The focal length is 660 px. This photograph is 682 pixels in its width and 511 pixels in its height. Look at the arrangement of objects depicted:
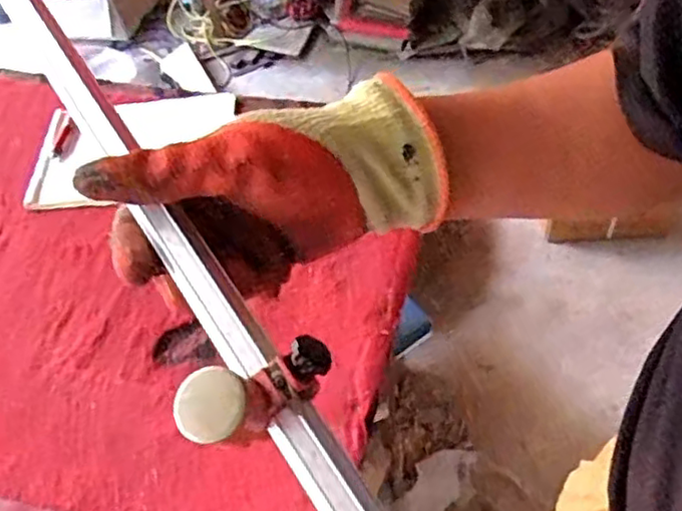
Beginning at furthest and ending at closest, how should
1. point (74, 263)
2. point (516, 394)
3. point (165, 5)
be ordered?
point (165, 5)
point (516, 394)
point (74, 263)

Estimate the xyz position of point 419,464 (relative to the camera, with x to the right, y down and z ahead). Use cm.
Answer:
(16.9, 43.6, 141.9)

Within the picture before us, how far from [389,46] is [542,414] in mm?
1462

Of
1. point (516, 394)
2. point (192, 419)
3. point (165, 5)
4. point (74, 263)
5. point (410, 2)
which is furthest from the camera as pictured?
point (165, 5)

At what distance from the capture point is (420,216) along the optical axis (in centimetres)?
39.2

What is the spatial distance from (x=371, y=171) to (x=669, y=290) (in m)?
1.402

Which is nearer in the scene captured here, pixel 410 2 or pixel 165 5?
pixel 410 2

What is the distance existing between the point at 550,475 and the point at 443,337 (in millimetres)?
392

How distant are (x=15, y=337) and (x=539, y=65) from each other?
2.089m

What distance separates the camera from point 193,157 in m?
0.328

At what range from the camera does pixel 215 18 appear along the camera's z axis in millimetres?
2656

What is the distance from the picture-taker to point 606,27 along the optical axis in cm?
224.1

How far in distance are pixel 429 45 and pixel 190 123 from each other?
148.6cm

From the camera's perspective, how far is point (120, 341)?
753 mm

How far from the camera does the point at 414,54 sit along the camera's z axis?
229.0 centimetres

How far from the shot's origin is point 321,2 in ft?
8.276

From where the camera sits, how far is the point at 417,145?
14.42 inches

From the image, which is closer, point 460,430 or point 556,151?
point 556,151

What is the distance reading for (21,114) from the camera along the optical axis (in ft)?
3.330

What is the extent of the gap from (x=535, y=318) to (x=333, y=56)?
1380mm

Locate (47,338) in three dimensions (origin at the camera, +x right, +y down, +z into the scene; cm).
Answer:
(-31.7, 8.8, 76.0)

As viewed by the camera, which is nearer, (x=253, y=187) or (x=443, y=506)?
(x=253, y=187)

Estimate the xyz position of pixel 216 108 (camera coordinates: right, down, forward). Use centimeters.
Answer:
(-18.6, -22.1, 99.5)
